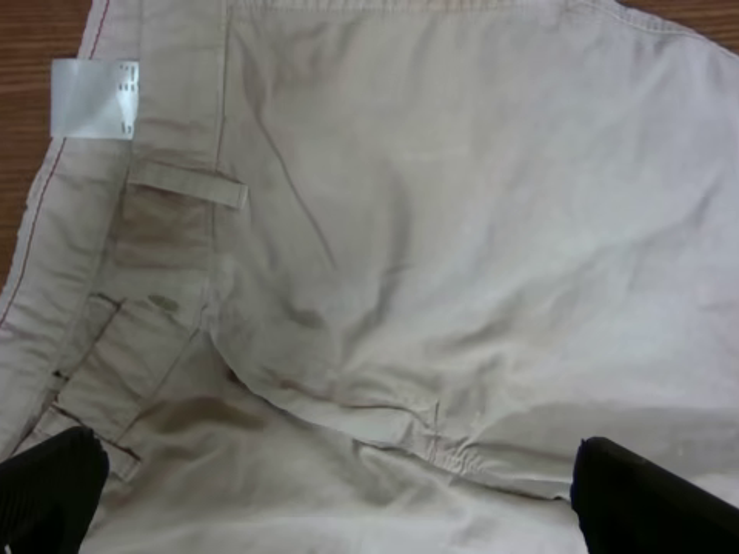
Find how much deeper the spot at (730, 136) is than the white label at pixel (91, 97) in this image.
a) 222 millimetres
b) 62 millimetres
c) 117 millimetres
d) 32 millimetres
b
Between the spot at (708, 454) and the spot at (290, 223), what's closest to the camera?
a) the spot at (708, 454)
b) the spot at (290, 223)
b
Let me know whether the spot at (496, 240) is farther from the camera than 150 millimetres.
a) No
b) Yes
b
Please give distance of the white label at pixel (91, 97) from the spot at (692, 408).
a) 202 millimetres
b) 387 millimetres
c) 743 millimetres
b
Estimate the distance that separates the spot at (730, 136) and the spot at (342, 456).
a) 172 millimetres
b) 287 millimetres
b
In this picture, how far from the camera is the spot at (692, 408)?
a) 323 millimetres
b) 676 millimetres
a
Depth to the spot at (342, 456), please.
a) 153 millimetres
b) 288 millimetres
b
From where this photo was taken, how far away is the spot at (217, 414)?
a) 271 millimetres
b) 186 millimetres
a
